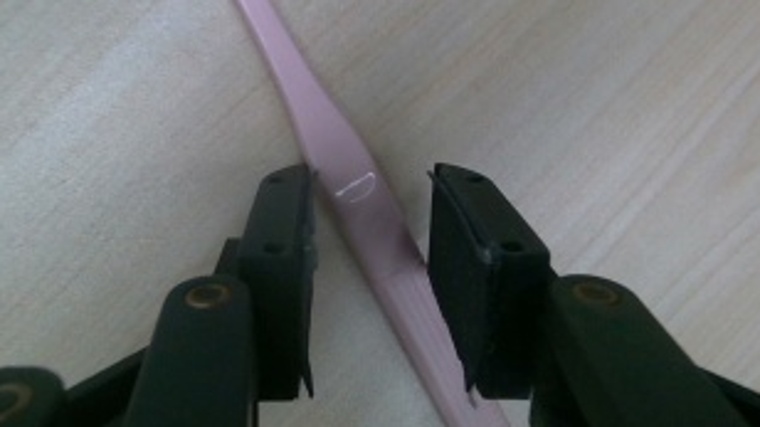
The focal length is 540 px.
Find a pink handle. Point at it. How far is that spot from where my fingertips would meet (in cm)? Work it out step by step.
Where the fingertips would meet: pixel (366, 211), depth ~ 11.4 cm
Pink handle: pixel (329, 127), depth ~ 11.1 cm
Forward = object depth - fingertip depth = 11.1 - 11.4 = -0.3 cm
Right of the fingertips ~ -0.8 cm
Down from the fingertips ~ -1.8 cm
Total distance = sqrt(forward**2 + right**2 + down**2) = sqrt((-0.3)**2 + (-0.8)**2 + (-1.8)**2) = 2.0 cm
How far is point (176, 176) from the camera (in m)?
0.109
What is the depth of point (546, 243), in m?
0.122
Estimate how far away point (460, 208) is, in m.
0.083
